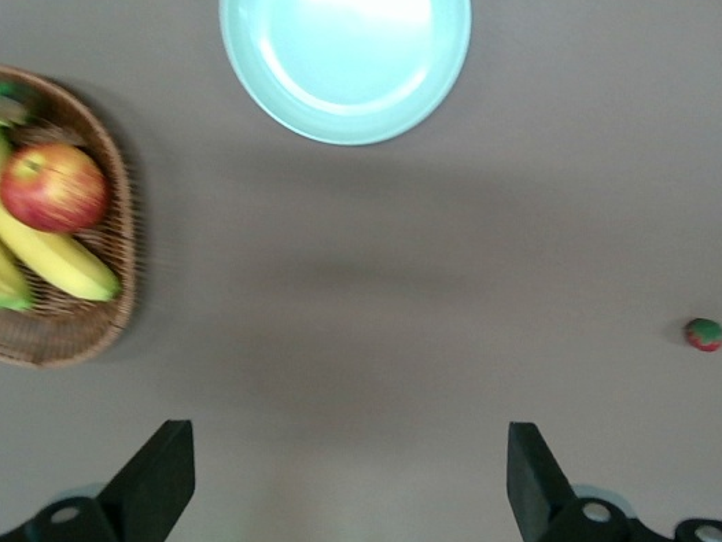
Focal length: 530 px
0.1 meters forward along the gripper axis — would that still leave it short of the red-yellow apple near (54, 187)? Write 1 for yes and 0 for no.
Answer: 1
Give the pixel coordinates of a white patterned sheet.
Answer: white patterned sheet not found
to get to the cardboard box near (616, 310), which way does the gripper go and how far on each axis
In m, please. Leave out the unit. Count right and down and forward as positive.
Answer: cardboard box not found
